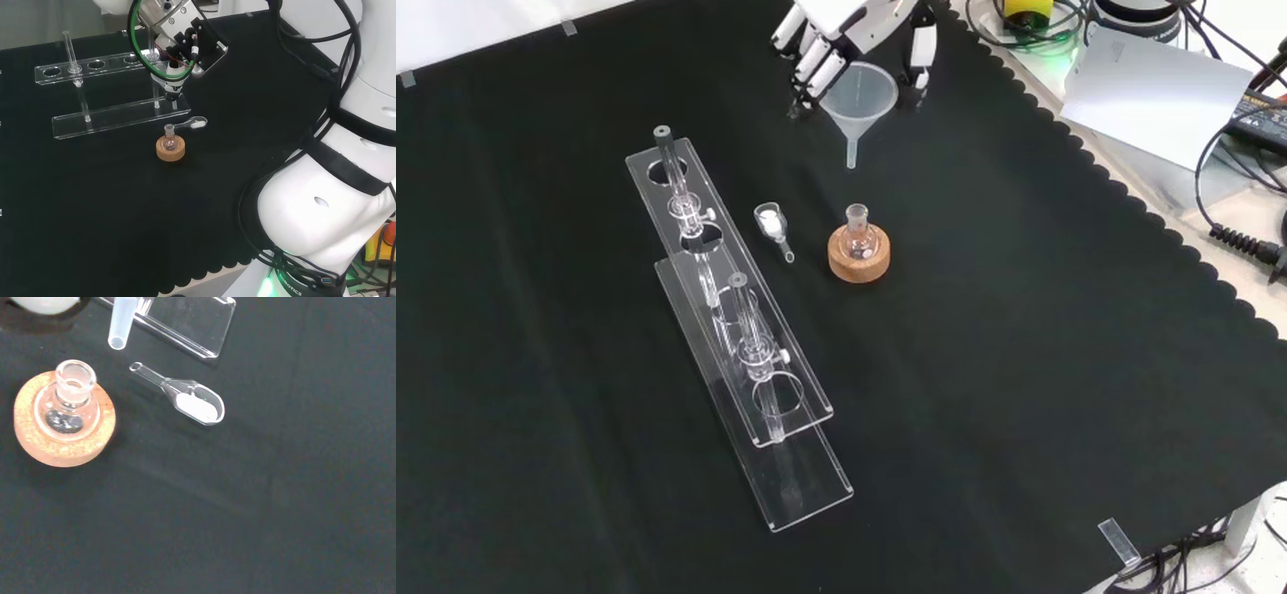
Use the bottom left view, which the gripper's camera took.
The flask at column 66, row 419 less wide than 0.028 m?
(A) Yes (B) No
(B) No
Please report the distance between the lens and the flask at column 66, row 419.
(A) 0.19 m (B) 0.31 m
(B) 0.31 m
